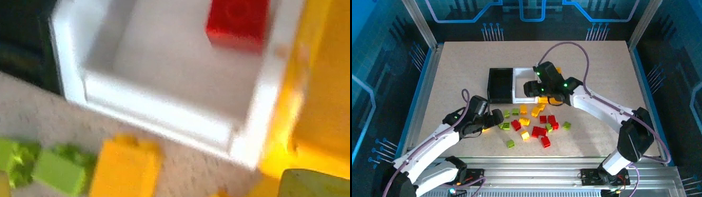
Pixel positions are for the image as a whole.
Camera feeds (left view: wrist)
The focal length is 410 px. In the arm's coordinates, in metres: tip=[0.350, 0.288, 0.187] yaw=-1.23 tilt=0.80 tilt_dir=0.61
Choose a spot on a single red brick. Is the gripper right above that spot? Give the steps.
Single red brick: at (239, 11)
Going straight down, the gripper lands at: (219, 174)
Error right in the picture ≈ 0.022 m
Error up in the picture ≈ 0.088 m
Picture right, in the arm's axes = (cos(yaw), sin(yaw)) = (cos(-1.23), sin(-1.23)) = (0.334, -0.942)
Picture up, in the arm's axes = (-sin(yaw), cos(yaw)) = (0.942, 0.334)
Move = error right * picture right + error up * picture up = 0.022 * (0.334, -0.942) + 0.088 * (0.942, 0.334) = (0.090, 0.009) m
Target = tip + move = (0.350, 0.288) + (0.090, 0.009) = (0.440, 0.297) m
Distance to move = sqrt(0.090^2 + 0.009^2) = 0.090 m
Lined up (within 0.02 m)? 0.090 >= 0.02, so no
